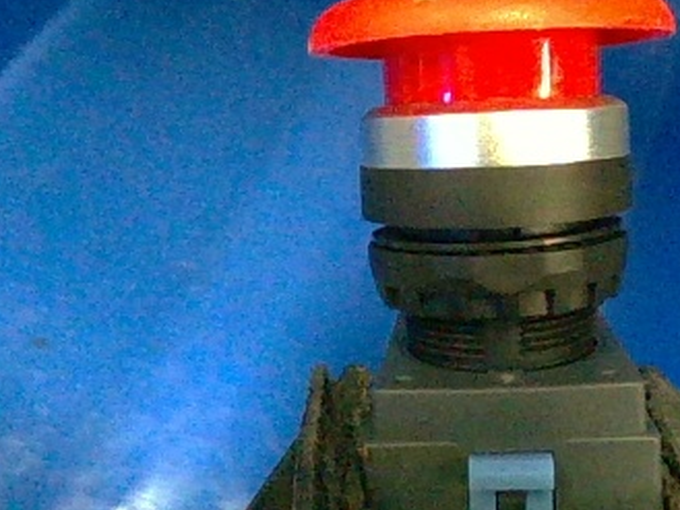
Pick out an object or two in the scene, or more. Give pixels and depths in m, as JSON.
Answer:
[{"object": "red button", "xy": [490, 38], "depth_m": 0.081}, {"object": "box", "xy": [87, 240], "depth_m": 0.364}]

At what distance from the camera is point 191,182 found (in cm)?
38.4

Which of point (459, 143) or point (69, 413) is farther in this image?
point (69, 413)

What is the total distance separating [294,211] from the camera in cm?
38.3

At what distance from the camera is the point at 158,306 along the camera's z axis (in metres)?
0.353

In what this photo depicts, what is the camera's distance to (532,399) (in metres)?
0.082

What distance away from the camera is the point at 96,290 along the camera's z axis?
0.353 metres

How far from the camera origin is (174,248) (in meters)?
0.367

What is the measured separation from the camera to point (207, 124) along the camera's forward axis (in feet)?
1.314

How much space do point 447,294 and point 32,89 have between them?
35.4cm

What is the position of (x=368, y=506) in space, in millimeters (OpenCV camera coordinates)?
(3, 25, 84)

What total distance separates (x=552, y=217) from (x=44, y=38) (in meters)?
0.378

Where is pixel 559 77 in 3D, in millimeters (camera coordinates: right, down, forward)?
(23, -18, 83)

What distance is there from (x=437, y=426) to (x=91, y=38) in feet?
1.240

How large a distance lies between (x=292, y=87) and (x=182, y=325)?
13.8 centimetres

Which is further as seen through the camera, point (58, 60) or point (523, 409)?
point (58, 60)

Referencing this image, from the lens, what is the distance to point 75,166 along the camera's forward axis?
38.0 cm
